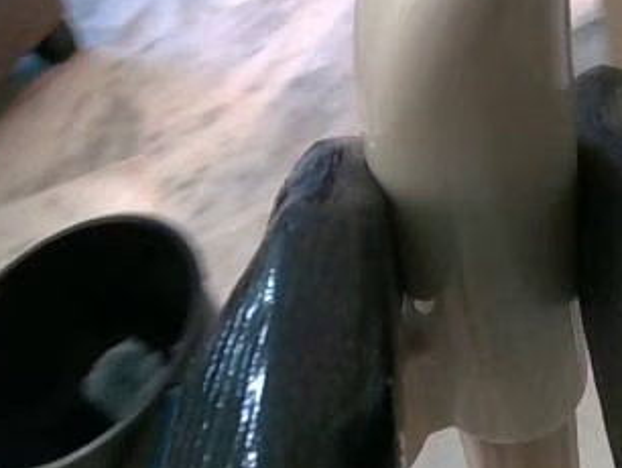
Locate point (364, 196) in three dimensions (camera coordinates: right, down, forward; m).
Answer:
(0.005, -0.004, 0.079)

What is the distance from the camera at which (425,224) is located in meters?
0.082

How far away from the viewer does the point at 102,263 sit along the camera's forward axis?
37.23 inches

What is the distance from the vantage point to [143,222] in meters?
0.870

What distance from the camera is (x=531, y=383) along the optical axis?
100 millimetres

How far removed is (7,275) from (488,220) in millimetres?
893

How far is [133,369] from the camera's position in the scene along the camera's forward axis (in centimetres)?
102.7

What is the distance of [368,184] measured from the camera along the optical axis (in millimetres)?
81

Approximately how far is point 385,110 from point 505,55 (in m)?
0.013

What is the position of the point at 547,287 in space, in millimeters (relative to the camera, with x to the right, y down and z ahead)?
(26, 6, 88)

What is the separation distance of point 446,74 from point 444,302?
0.031m

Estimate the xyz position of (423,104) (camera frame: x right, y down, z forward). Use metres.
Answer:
(0.010, -0.011, 0.071)

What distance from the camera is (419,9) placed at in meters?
0.066

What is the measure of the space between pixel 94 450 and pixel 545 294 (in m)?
0.692

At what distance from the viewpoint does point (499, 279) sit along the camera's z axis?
0.281ft

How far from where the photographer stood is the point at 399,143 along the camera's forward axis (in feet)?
0.251
